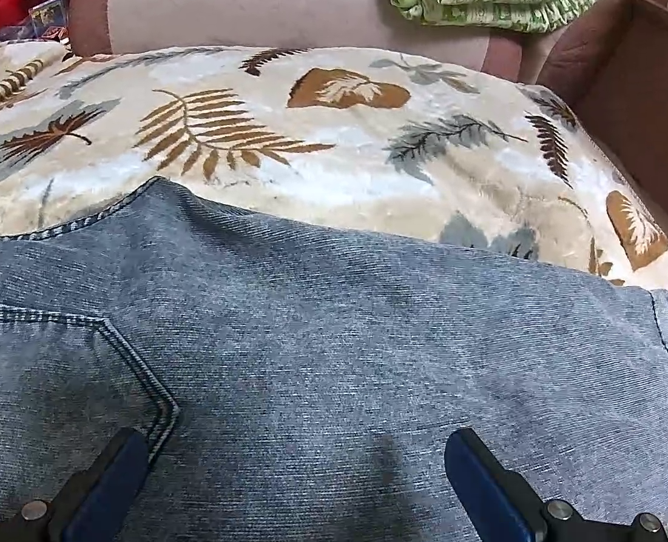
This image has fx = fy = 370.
[INFO] the spot at pixel (73, 123) / the spot at pixel (513, 387) distance (cm): 40
[INFO] the spot at pixel (570, 214)-the spot at pixel (352, 477) closer to camera: spot at pixel (352, 477)
[INFO] estimated depth of the spot at pixel (273, 502) (cm): 11
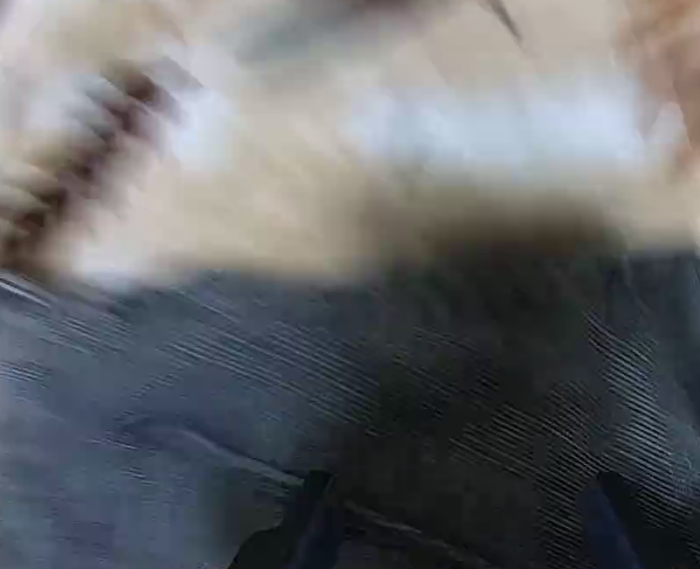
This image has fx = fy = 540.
[INFO] the spot at pixel (200, 18) / the spot at pixel (505, 206) distance (cm): 21
[INFO] the spot at pixel (200, 18)-the spot at pixel (698, 65) closer to camera: spot at pixel (698, 65)
[INFO] estimated depth of the spot at pixel (279, 199) (cm): 18
